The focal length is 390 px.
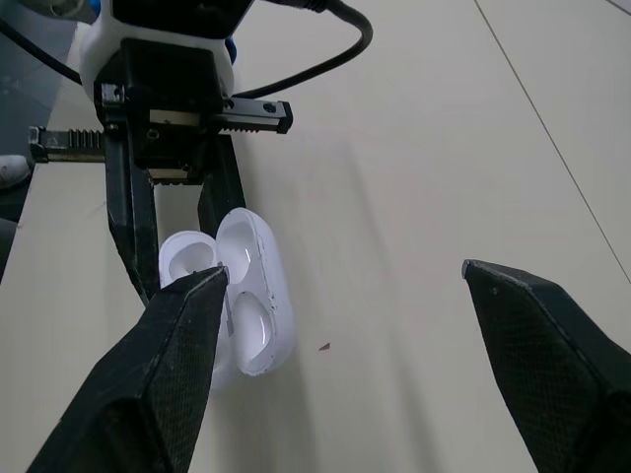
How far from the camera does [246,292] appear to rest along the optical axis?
0.375 feet

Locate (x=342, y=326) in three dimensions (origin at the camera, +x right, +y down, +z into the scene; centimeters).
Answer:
(1.5, 5.0, 21.7)

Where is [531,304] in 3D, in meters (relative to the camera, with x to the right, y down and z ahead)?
(0.042, 0.013, 0.074)

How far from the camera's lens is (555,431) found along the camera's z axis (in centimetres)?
6.7

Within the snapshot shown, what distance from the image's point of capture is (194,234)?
13.2cm

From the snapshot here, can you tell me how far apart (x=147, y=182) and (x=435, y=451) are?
7.32 inches

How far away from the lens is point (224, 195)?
0.497ft

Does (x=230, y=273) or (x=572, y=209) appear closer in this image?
(x=230, y=273)

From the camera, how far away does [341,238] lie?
0.803 ft

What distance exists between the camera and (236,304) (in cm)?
11.5

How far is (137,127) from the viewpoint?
136 mm

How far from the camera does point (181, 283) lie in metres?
0.085

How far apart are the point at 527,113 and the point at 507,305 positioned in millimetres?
333

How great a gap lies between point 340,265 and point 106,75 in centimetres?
15.3

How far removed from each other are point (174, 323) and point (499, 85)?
0.389 meters

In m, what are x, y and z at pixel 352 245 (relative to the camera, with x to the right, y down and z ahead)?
(0.023, 0.005, 0.244)

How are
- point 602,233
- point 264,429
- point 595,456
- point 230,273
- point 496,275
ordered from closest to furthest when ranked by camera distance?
point 595,456, point 496,275, point 230,273, point 264,429, point 602,233

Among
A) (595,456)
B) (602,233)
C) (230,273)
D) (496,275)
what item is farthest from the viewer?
(602,233)

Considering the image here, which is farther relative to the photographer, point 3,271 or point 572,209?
point 572,209

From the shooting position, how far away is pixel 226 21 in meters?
0.135

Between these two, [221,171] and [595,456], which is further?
[221,171]

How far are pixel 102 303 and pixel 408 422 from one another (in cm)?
17.1

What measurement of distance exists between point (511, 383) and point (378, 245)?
0.169 metres
